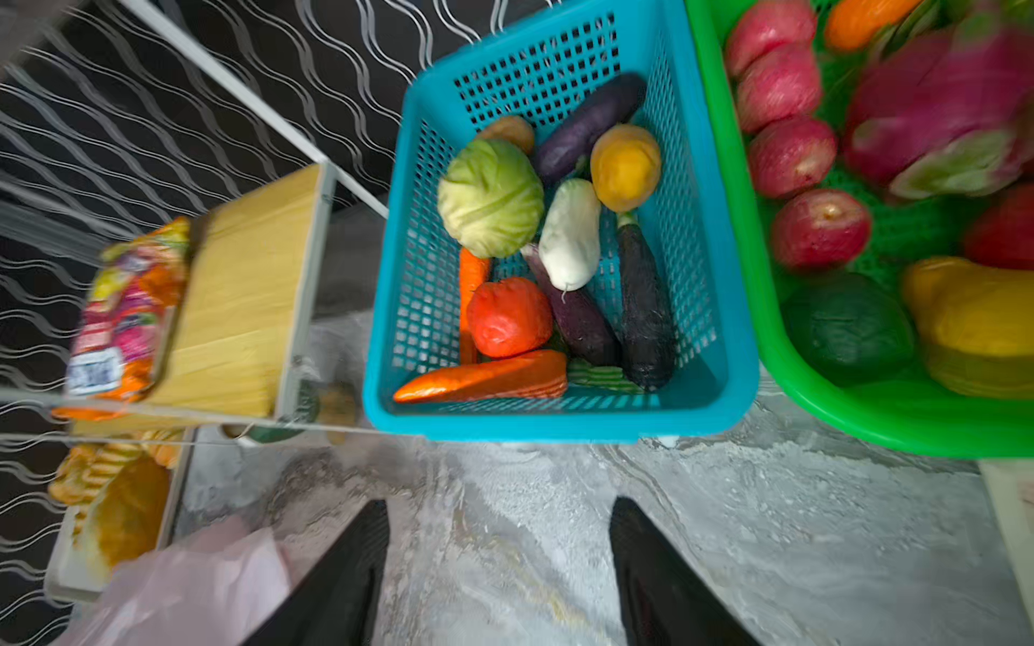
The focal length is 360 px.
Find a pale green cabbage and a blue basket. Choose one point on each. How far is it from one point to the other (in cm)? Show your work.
Pale green cabbage: pixel (491, 197), depth ≈ 30.1 cm
Blue basket: pixel (558, 429), depth ≈ 21.6 cm
Difference in the image plane ≈ 16.1 cm
Depth difference = 30.1 − 21.6 = 8.5 cm
Total distance = √(difference in the image plane² + depth difference²) = √(16.1² + 8.5²) = 18.2 cm
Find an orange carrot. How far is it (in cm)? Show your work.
Position in the image: (486, 378)
Edge pixels: (416, 378), (567, 373)
Size in pixels = √((567 − 416)² + (378 − 373)²) = 151 px
Actual size ≈ 11.9 cm
Distance from the camera = focal length × actual size ÷ size in pixels = 360 × 11.9 ÷ 151 = 28.4 cm
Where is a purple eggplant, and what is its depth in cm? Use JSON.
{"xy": [588, 125], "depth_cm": 34.4}
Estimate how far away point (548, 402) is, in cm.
27.3
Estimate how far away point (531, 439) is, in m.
0.222
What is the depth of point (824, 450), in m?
0.244
